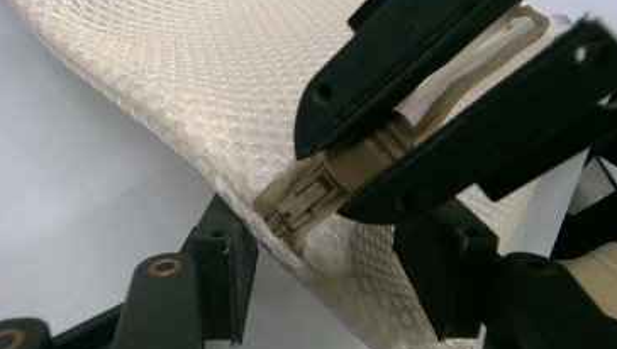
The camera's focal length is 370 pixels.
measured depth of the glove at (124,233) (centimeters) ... no glove in this image
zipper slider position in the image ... (312,193)
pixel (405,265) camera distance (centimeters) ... 9
